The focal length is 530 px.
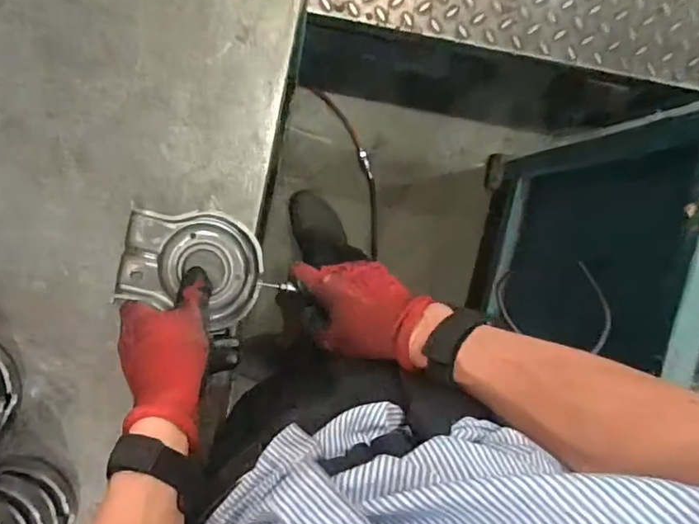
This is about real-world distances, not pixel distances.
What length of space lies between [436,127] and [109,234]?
2.960 feet

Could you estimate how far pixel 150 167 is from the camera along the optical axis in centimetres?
45.6

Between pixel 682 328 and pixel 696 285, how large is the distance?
0.050m

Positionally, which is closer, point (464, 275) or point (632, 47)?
point (632, 47)

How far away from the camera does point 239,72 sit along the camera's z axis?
46.0cm

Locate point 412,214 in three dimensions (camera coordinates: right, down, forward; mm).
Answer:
(135, -105, 1245)

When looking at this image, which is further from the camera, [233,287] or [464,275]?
[464,275]

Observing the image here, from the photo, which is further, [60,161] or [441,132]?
[441,132]

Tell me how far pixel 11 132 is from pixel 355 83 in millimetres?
874

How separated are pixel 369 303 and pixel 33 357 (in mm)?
310

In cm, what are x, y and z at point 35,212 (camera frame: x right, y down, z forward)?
(-28.1, -4.4, 44.2)

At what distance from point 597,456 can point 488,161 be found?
38.48 inches

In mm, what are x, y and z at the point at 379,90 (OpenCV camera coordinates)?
(58, -375, 1203)

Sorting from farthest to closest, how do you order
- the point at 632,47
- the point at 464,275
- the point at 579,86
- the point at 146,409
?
the point at 464,275
the point at 579,86
the point at 632,47
the point at 146,409

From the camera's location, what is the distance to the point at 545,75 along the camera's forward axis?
3.885ft

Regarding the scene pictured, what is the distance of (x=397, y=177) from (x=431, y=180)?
76 mm

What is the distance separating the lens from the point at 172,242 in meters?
0.449

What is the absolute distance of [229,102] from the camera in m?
0.461

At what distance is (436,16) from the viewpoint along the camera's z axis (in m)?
0.926

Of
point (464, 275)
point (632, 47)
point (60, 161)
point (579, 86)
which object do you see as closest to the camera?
point (60, 161)

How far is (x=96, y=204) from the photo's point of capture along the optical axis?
45.2 cm

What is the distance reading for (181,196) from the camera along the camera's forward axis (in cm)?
45.9

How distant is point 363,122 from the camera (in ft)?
3.939
